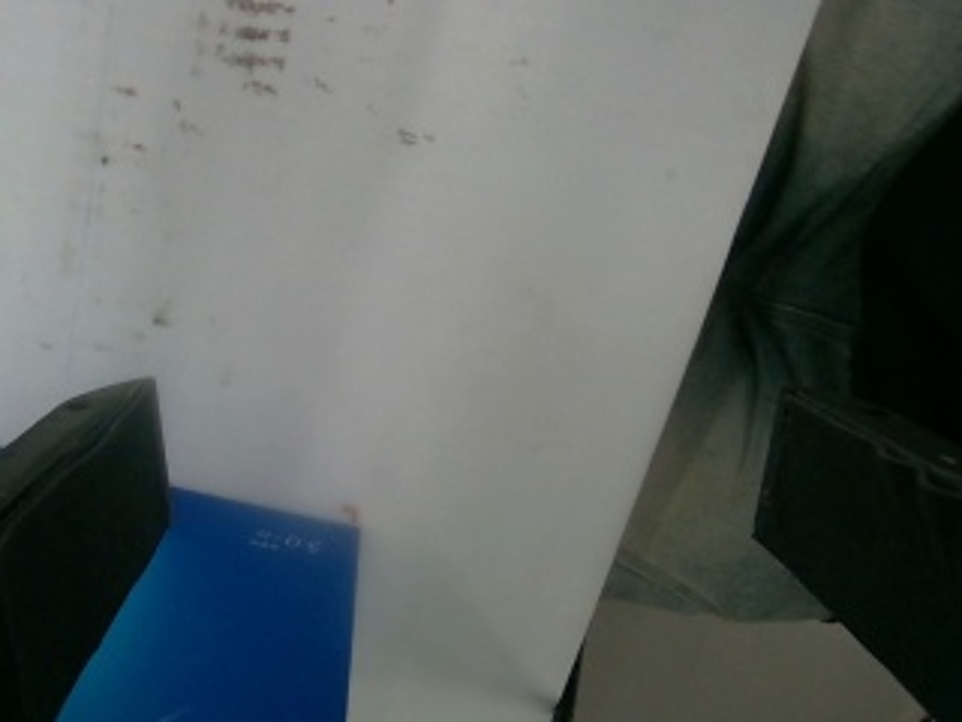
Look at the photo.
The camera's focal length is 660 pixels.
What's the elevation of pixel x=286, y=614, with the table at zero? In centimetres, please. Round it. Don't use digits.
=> Eight centimetres
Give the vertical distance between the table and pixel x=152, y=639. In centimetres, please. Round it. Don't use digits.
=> Eleven centimetres
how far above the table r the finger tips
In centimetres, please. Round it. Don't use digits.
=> Twenty centimetres
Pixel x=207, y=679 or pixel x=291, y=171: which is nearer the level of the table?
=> Pixel x=291, y=171
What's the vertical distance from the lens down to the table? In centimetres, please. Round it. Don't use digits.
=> Thirty-one centimetres
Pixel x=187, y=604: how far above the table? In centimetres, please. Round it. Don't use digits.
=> Nine centimetres
